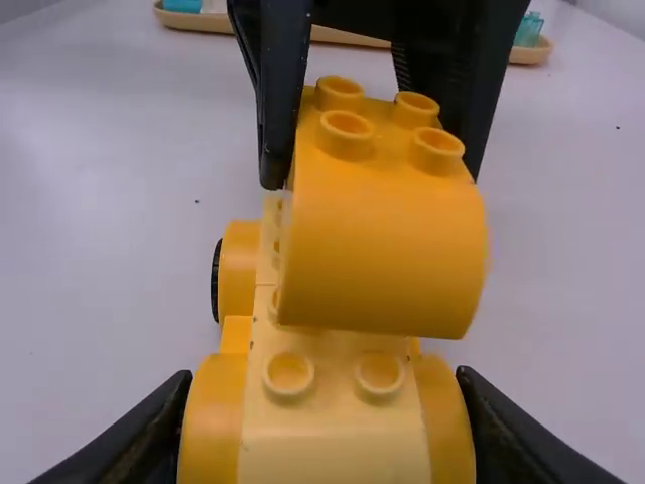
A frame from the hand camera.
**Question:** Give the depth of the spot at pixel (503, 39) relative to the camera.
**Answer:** roughly 3.1 in

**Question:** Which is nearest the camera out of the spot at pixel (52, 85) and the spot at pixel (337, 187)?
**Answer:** the spot at pixel (337, 187)

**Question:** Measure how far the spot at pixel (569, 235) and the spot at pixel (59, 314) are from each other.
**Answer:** roughly 8.0 in

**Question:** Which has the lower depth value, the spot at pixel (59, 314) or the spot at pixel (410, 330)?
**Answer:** the spot at pixel (410, 330)

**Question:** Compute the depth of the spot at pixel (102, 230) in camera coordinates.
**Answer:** roughly 6.1 in

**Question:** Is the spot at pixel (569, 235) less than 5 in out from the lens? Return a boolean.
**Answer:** false

